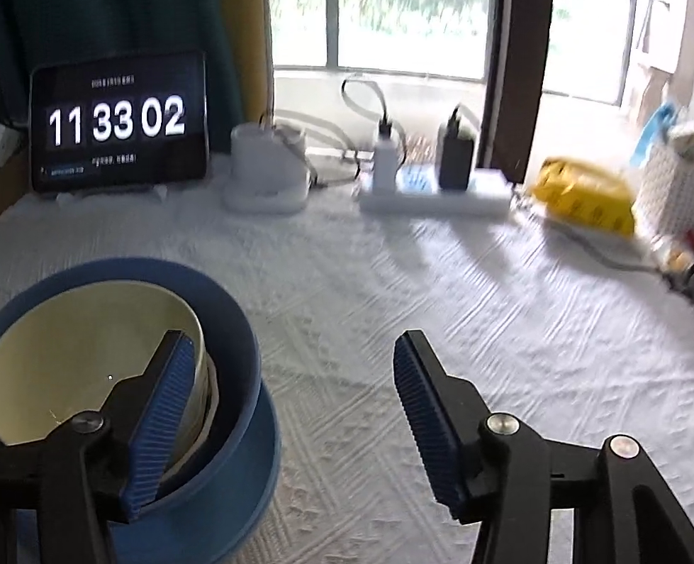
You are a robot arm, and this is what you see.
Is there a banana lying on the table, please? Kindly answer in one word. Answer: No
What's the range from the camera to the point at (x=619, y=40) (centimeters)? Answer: 163.1 cm
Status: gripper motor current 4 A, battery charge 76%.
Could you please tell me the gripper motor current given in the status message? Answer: The gripper motor current is 4 A.
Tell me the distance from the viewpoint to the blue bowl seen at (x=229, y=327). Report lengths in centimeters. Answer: 21.2 cm
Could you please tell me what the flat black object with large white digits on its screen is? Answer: It is a tablet-like screen showing a clock.
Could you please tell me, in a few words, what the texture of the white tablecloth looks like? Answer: Raised, woven-looking geometric lines
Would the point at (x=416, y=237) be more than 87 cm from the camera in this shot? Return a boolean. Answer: false
